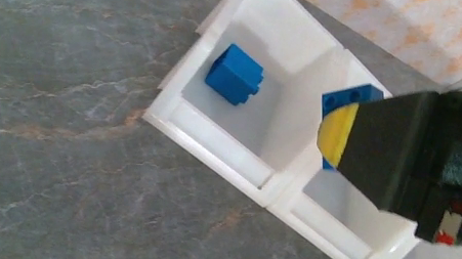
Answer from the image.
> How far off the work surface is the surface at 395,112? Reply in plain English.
The surface at 395,112 is 17.1cm above the work surface.
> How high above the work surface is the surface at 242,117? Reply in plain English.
Measured up from the work surface, the surface at 242,117 is at 0.0cm.
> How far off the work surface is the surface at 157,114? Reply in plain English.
The surface at 157,114 is 3.3cm above the work surface.
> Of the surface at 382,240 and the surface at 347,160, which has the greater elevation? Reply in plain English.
Of the surface at 382,240 and the surface at 347,160, the surface at 347,160 is higher.
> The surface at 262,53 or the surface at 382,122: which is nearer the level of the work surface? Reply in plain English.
The one that's lower is the surface at 262,53.
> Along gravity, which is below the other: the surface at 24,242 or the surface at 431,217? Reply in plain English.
Of the surface at 24,242 and the surface at 431,217, the surface at 24,242 is lower.
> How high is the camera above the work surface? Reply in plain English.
The lens's height over the work surface is 25.3cm.
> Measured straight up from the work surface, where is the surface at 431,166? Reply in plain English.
The surface at 431,166 is 17.5cm above the work surface.
